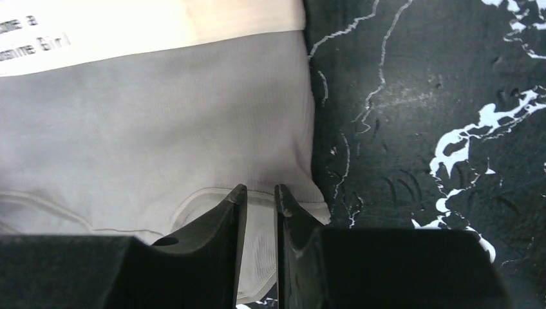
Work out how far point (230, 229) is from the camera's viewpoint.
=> The camera is 0.105 metres from point (230, 229).
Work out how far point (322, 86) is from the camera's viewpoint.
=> The camera is 0.134 metres from point (322, 86).
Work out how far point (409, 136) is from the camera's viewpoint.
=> The camera is 0.138 metres from point (409, 136).
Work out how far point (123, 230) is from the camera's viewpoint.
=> The camera is 0.216 metres from point (123, 230).
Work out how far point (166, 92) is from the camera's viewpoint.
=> The camera is 0.150 metres from point (166, 92).
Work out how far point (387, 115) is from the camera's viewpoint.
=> The camera is 0.134 metres from point (387, 115).
